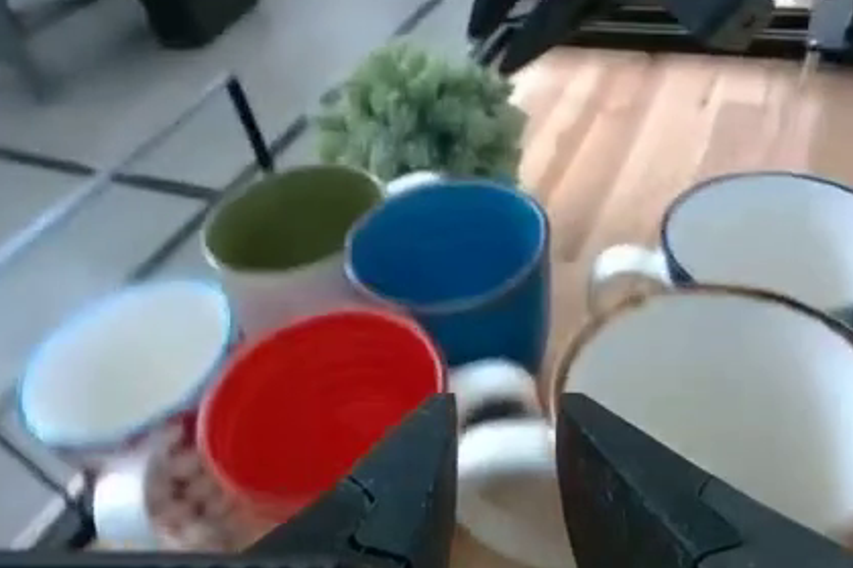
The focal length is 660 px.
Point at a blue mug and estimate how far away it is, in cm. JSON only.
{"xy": [446, 251], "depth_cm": 32.0}
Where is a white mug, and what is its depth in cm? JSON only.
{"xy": [772, 231], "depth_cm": 25.3}
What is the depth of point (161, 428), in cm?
23.1
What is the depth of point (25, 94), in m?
3.10
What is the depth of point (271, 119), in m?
2.58
